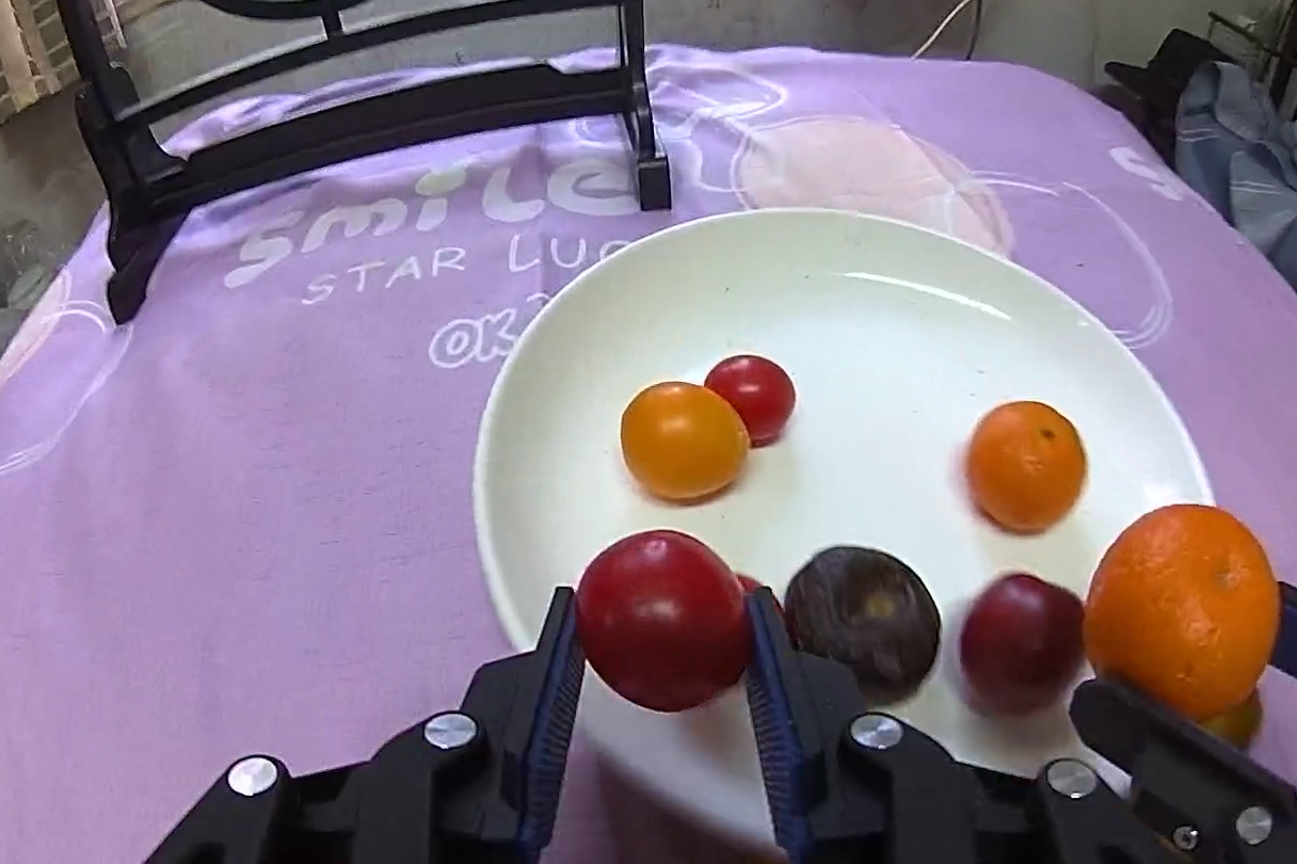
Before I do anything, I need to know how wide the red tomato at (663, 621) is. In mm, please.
roughly 28 millimeters
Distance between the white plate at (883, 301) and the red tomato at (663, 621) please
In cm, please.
roughly 20.9 centimeters
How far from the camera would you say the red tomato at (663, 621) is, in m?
roughly 0.104 meters
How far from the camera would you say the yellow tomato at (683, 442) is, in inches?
roughly 7.6 inches
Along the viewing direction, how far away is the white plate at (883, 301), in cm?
roughly 26.6 centimeters
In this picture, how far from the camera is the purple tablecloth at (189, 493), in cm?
roughly 21.8 centimeters
